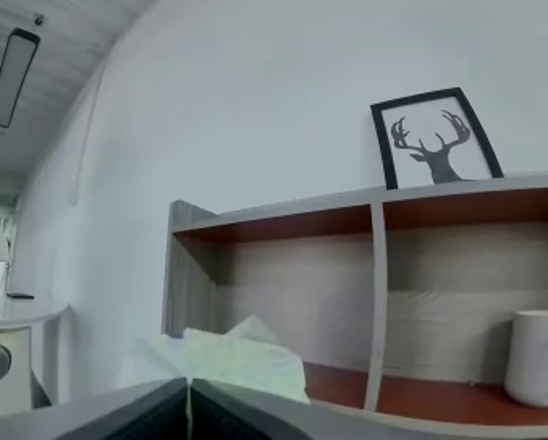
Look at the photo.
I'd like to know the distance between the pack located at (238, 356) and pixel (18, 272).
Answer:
They're about 131.8 inches apart.
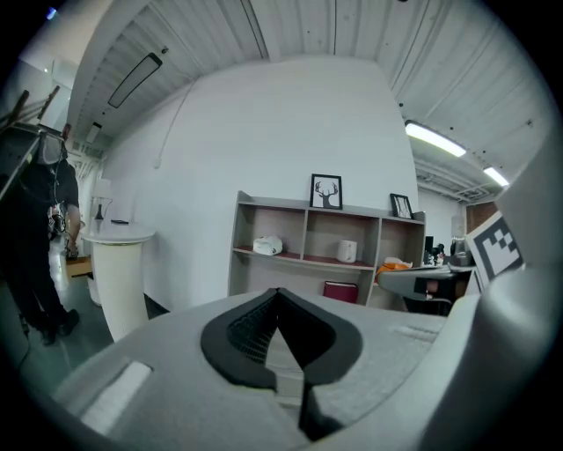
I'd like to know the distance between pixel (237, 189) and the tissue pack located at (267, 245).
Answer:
They're about 15.7 inches apart.
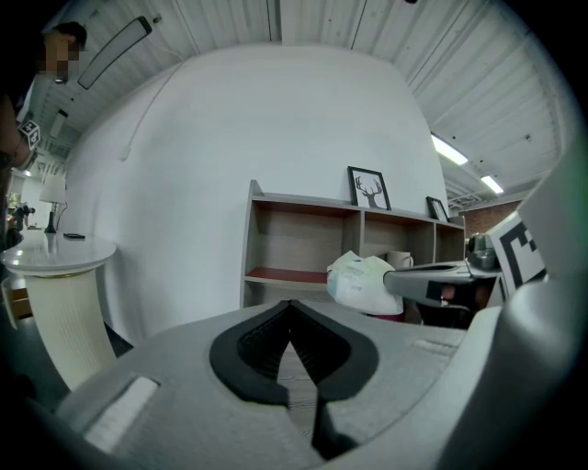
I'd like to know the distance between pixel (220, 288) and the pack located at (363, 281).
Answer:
They're about 19.4 inches apart.
